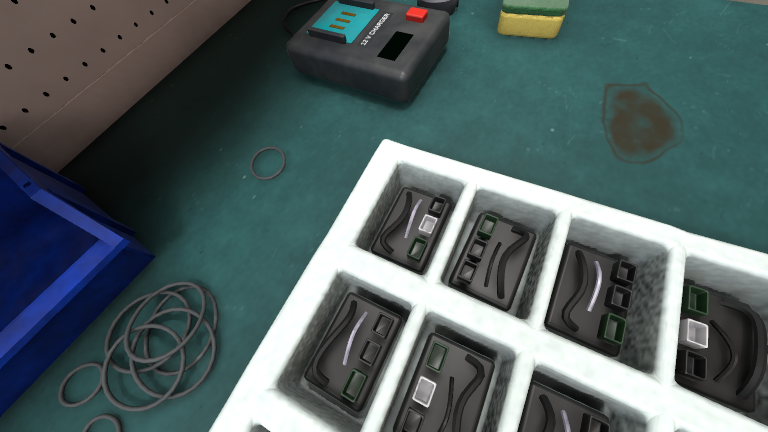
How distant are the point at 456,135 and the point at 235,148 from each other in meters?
0.23

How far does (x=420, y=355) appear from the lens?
18.5 cm

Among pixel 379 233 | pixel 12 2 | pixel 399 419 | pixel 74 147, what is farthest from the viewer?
pixel 74 147

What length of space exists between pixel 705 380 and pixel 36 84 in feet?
1.81

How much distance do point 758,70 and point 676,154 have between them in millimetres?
137

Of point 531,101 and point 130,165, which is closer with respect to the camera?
point 531,101

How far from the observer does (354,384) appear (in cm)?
16.7

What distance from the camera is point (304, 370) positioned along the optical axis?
0.610ft

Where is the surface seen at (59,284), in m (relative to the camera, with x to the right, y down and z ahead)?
(-0.230, 0.048, 0.214)

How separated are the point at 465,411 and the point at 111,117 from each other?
1.530ft

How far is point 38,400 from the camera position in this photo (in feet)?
0.74

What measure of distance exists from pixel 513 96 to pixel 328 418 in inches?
12.29

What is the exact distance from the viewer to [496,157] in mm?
274

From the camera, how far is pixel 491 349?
7.00 inches

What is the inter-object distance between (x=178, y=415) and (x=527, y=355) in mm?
232

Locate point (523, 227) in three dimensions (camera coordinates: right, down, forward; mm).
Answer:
(97, 8, 211)

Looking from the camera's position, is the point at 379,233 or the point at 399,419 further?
the point at 379,233

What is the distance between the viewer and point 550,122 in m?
0.28

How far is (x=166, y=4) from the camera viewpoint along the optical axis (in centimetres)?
36.1

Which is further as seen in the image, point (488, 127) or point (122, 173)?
point (122, 173)

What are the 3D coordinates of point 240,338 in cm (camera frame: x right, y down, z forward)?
(-10.8, 9.2, 22.8)

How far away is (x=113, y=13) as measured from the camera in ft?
1.06

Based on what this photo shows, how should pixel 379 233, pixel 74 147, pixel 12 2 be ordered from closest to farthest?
1. pixel 379 233
2. pixel 12 2
3. pixel 74 147
